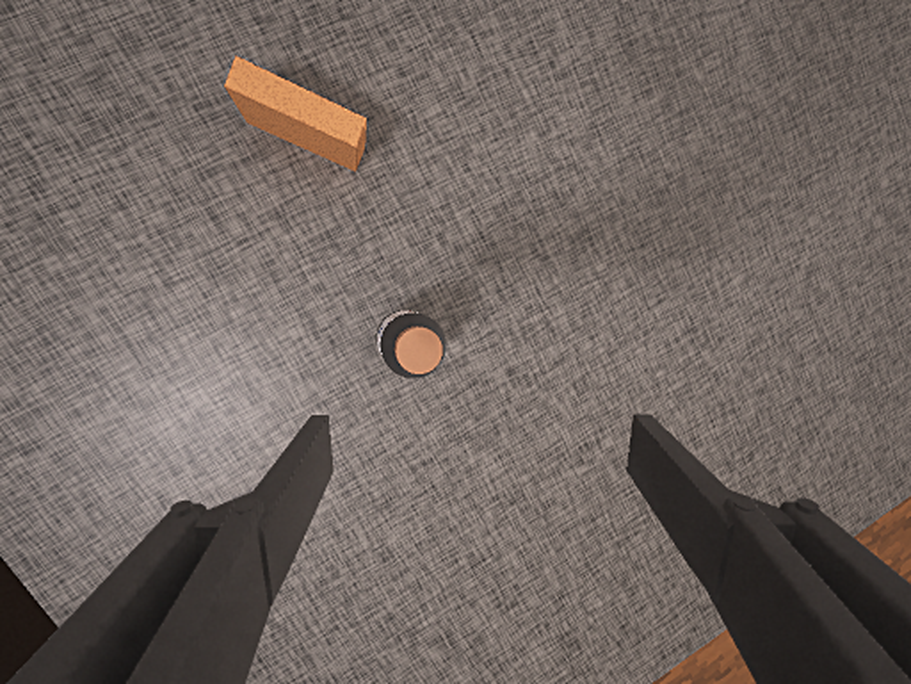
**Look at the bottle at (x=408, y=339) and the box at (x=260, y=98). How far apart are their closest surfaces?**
11.5 centimetres

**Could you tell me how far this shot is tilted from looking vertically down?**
14°

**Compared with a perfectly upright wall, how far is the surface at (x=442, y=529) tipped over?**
90°

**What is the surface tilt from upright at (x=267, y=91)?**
89°

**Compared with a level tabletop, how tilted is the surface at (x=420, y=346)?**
0°

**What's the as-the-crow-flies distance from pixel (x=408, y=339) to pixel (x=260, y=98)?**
17.7 centimetres

